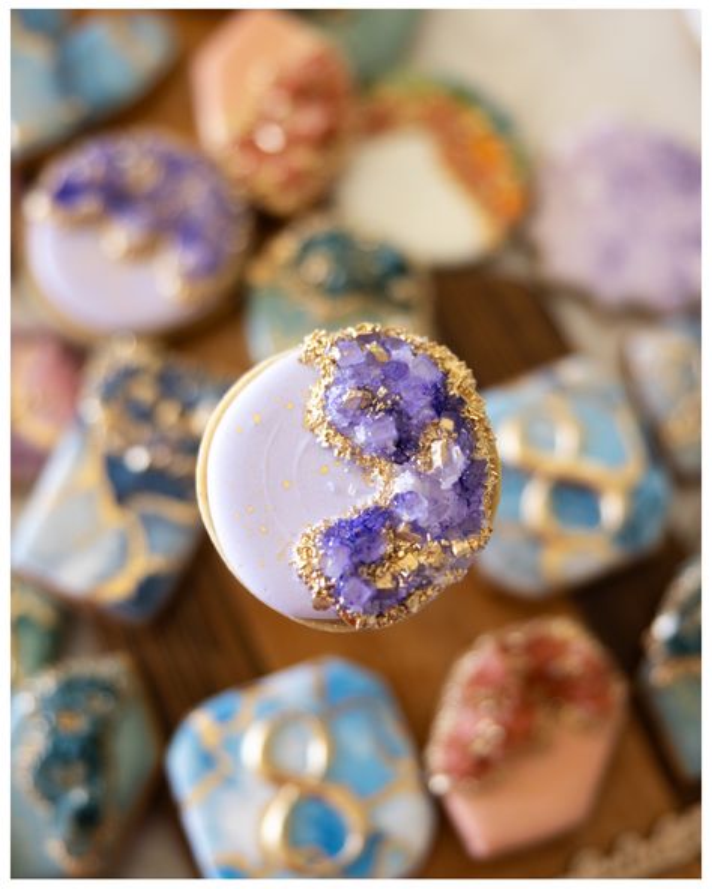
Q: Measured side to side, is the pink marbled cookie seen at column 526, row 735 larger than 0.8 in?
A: yep
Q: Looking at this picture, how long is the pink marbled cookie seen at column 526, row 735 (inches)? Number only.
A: 2.6
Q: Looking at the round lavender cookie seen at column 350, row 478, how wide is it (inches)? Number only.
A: 2.5
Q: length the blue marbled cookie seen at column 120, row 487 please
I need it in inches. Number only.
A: 2.7
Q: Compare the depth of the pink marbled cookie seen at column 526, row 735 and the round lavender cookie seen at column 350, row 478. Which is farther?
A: pink marbled cookie
